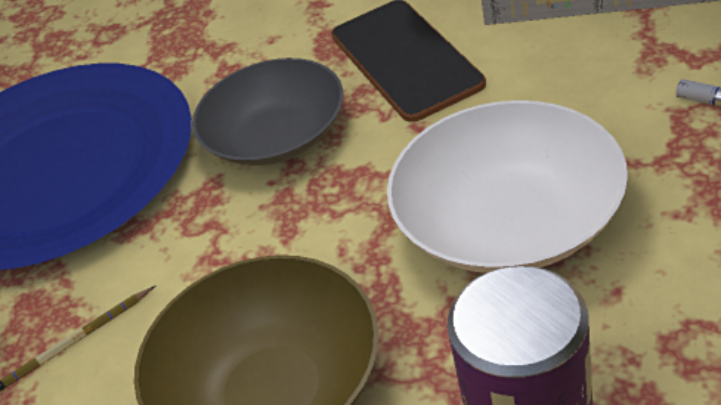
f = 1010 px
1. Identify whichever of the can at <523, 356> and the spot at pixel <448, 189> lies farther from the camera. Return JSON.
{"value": "spot at pixel <448, 189>"}
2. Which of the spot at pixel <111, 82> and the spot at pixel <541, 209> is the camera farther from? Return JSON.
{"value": "spot at pixel <111, 82>"}
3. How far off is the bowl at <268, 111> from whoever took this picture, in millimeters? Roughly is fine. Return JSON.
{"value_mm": 871}
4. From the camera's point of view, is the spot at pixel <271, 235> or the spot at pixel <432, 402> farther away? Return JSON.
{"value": "spot at pixel <271, 235>"}
